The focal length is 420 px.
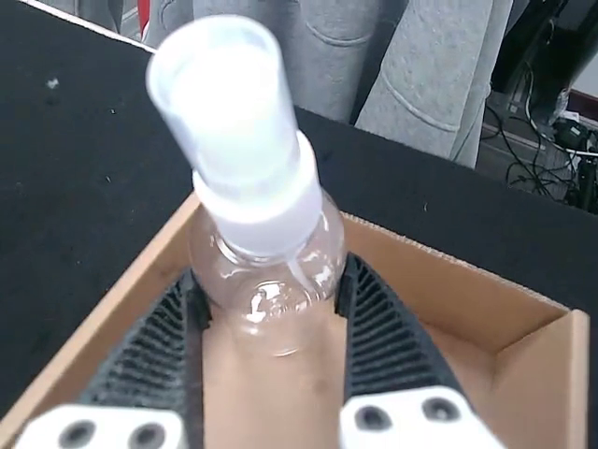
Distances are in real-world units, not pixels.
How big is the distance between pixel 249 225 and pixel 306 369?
0.389 ft

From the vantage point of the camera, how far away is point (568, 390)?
13.9cm

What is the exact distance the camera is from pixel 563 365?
0.148 m

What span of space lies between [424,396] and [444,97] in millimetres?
334

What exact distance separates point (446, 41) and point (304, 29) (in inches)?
5.26

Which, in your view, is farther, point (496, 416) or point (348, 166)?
point (348, 166)

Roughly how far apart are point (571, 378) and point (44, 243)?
9.15 inches

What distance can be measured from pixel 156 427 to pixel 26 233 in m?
0.183

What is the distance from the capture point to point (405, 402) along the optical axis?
8.0 centimetres

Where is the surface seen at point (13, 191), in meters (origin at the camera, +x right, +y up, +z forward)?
(-0.151, 0.016, 0.231)

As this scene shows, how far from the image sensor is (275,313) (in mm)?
111

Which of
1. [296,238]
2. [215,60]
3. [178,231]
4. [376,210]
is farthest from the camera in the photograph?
[376,210]

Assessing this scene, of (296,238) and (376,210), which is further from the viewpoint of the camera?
(376,210)

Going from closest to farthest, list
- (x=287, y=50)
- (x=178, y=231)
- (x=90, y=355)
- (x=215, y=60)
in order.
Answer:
1. (x=215, y=60)
2. (x=90, y=355)
3. (x=178, y=231)
4. (x=287, y=50)

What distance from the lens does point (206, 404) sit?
173 mm

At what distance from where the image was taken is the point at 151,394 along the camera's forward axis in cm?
8.4

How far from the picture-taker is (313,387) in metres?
0.180

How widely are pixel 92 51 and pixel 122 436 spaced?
30.2 centimetres

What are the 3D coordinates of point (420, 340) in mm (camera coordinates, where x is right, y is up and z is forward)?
(29, -28, 99)

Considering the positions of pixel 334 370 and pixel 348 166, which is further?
pixel 348 166

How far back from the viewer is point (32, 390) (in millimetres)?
124

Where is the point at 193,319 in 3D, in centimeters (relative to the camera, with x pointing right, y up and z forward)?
(-2.5, -2.5, 10.9)

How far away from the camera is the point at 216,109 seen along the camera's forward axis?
6.3 centimetres
